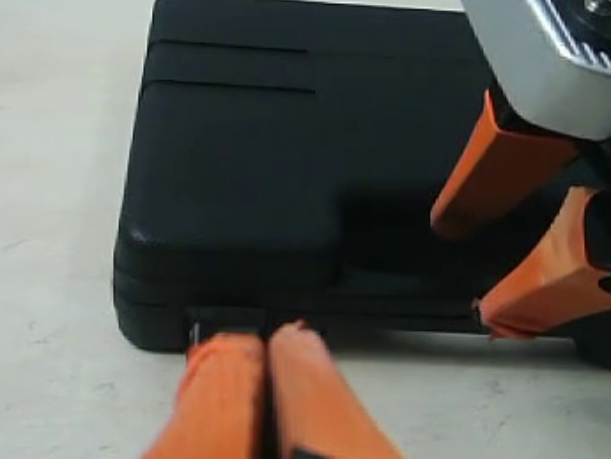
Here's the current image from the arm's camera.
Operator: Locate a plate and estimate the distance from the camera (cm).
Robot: I don't see the plate anywhere in the frame.
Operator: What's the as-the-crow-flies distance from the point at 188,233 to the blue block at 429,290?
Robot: I don't see any blue block in this image.
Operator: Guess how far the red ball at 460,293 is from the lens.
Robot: I can't spot any red ball.
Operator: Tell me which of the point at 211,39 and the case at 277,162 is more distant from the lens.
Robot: The point at 211,39, it's more distant.
